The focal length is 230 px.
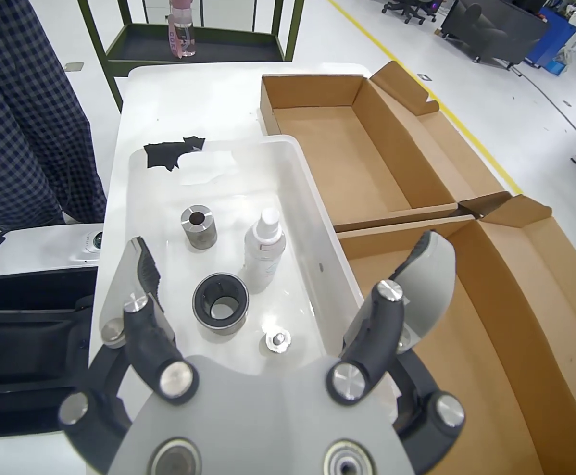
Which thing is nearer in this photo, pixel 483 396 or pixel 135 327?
pixel 135 327

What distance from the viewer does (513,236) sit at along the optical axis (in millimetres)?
348

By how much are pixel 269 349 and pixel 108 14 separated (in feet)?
9.71

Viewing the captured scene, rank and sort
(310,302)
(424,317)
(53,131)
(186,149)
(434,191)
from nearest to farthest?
(424,317)
(186,149)
(310,302)
(434,191)
(53,131)

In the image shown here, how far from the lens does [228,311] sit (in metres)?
0.27

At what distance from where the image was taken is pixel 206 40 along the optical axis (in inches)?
35.02

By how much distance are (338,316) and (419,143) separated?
31.1 centimetres

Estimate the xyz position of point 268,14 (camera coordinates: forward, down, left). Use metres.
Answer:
(2.124, -2.321, 0.198)

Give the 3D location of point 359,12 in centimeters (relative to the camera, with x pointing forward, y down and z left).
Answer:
(263.6, -286.7, -92.9)

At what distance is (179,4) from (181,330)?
1052 millimetres

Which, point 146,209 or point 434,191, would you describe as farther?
point 434,191

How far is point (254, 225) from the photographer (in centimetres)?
19.1

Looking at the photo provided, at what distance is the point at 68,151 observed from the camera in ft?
1.94

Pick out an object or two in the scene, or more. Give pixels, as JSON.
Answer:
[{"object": "ring", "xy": [220, 303]}]

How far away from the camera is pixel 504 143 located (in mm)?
1706

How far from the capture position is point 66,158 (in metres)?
0.60

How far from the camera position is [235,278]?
0.22 m

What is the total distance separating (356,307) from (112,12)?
3023mm
